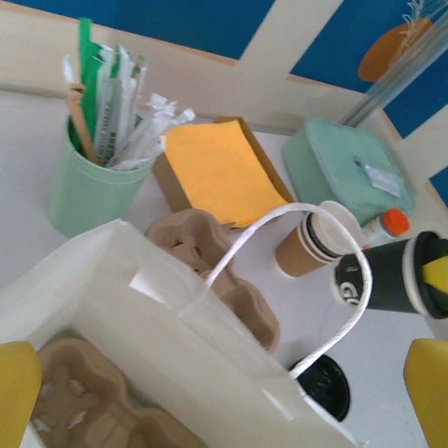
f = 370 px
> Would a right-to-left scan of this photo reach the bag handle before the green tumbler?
Yes
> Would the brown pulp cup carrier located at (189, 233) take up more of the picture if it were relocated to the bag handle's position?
Yes
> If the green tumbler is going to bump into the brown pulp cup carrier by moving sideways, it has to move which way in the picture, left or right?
Right
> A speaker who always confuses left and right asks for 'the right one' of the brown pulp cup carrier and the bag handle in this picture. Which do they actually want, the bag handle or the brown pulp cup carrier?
The brown pulp cup carrier
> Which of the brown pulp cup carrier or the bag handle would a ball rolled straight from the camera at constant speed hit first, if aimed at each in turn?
The bag handle
